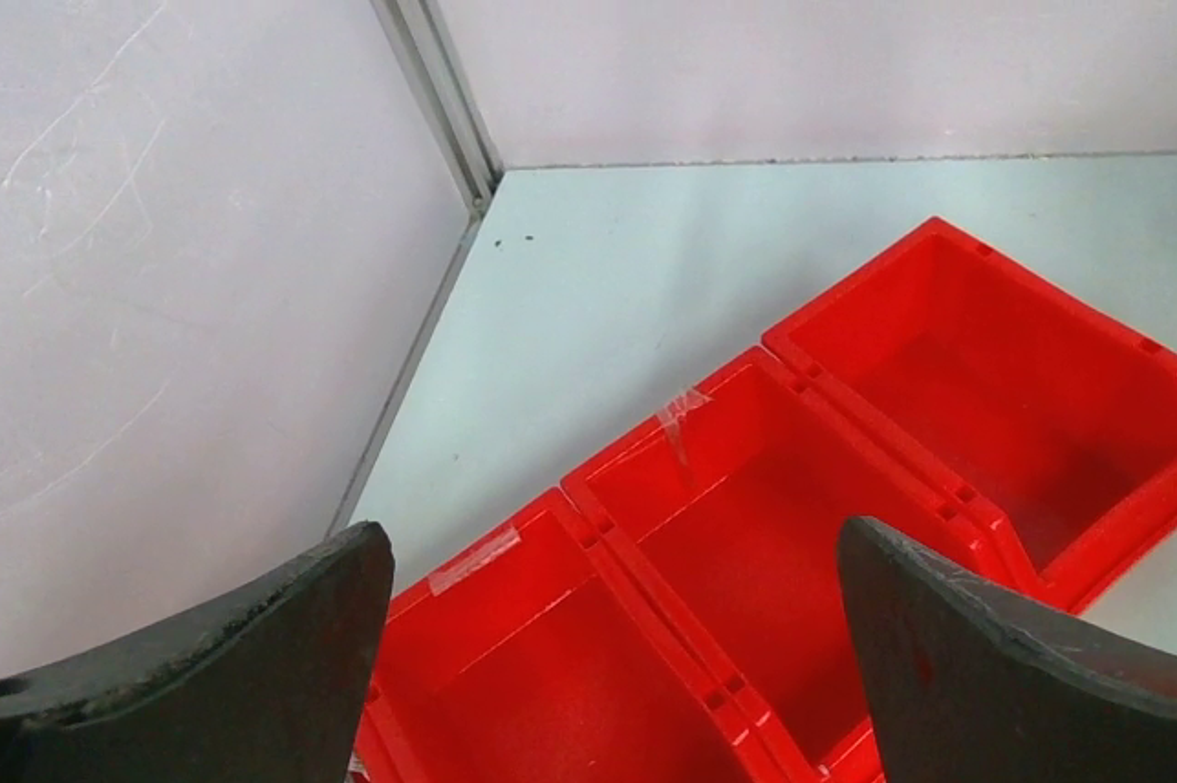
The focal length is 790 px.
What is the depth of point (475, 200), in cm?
66.4
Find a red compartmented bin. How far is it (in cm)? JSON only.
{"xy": [1031, 403], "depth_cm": 40.7}
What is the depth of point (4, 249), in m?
0.324
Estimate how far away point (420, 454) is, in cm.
49.5
